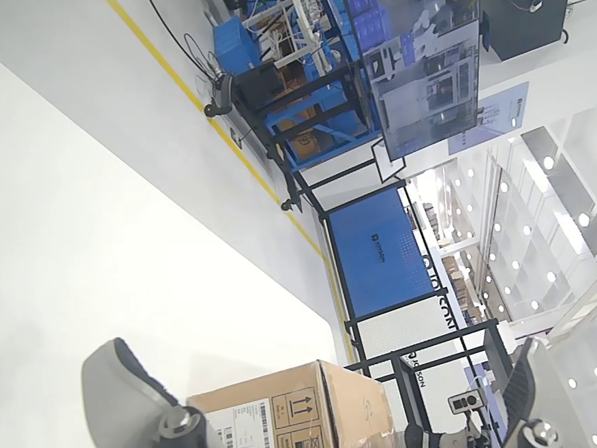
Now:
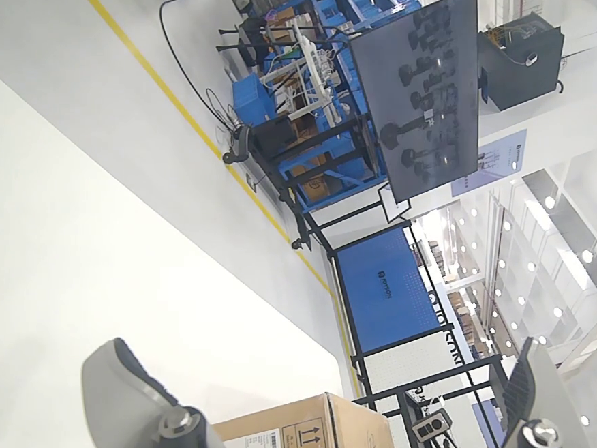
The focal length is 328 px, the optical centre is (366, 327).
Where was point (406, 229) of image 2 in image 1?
[400, 190]
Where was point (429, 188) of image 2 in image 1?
[425, 145]
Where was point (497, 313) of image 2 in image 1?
[491, 278]
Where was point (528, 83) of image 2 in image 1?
[531, 31]
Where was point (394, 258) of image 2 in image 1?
[388, 220]
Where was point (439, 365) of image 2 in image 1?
[433, 330]
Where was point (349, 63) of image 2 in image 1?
[340, 5]
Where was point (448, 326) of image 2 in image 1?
[442, 290]
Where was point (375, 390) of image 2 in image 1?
[369, 355]
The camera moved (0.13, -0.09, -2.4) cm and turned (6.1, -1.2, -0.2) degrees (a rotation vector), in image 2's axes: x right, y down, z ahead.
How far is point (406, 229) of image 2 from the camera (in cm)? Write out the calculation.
Same point in image 1: (400, 190)
Lens distortion: small
Without the rotation = (400, 190) rotated by (-6.1, 1.2, 0.2) degrees = (406, 229)
Shift in x = 406 - 406 = 0 px, too small to triangulate
Depth ≈ 408.5 cm
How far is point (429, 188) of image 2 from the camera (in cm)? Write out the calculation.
Same point in image 1: (425, 145)
Lens distortion: small
Without the rotation = (425, 145) rotated by (-6.1, 1.2, 0.2) degrees = (429, 188)
Shift in x = 429 - 429 = 0 px, too small to triangulate
Depth ≈ 302.2 cm
